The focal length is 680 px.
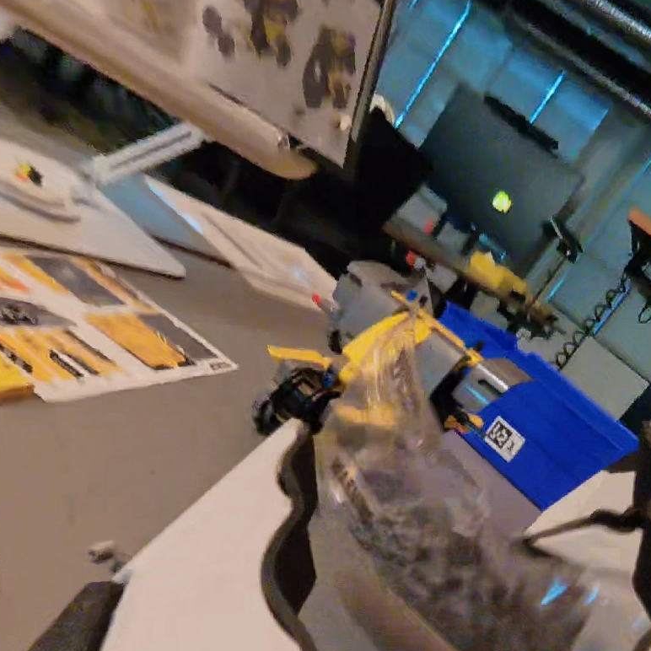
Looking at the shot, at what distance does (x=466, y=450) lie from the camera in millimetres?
685

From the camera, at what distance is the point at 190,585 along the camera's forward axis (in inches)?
3.56

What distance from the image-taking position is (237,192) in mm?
2551

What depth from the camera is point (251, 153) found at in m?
0.585

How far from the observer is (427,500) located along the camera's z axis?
22.1 centimetres

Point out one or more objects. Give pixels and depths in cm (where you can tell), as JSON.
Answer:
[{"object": "instruction sheet", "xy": [27, 314], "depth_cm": 42.7}, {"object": "clear plastic bag", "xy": [448, 542]}]

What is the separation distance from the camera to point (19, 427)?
1.069 feet
